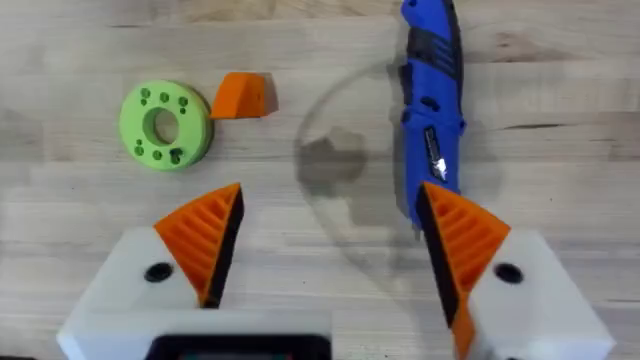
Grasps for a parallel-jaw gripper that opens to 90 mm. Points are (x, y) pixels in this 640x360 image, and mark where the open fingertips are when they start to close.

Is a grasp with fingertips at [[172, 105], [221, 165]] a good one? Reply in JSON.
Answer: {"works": false, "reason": "misses"}

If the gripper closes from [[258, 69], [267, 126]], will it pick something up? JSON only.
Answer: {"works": false, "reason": "slips"}

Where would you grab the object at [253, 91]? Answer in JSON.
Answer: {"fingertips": [[230, 71], [237, 128]]}

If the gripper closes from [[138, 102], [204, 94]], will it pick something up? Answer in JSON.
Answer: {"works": false, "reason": "finger_hits_object"}

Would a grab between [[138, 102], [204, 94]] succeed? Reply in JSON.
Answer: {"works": false, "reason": "finger_hits_object"}

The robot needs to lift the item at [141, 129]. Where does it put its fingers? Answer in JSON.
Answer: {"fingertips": [[150, 72], [168, 130]]}

